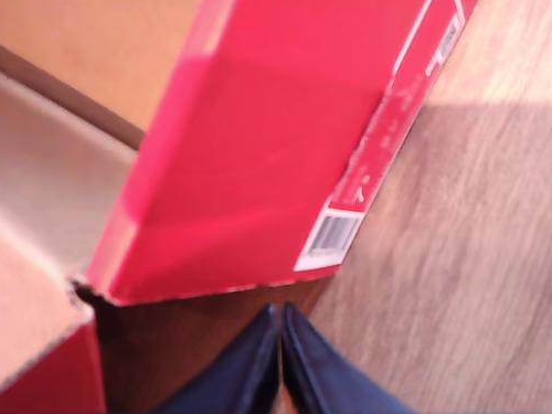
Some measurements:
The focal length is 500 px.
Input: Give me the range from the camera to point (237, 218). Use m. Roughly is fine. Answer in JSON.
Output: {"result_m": 0.10}
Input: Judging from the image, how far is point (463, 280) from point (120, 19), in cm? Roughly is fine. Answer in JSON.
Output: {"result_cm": 19}
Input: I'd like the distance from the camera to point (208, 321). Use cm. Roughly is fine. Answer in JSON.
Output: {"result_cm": 20}
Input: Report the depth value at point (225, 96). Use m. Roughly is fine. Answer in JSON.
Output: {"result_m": 0.08}
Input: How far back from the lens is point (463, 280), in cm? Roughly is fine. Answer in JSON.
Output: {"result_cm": 16}
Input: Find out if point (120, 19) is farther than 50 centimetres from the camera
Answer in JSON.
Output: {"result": false}
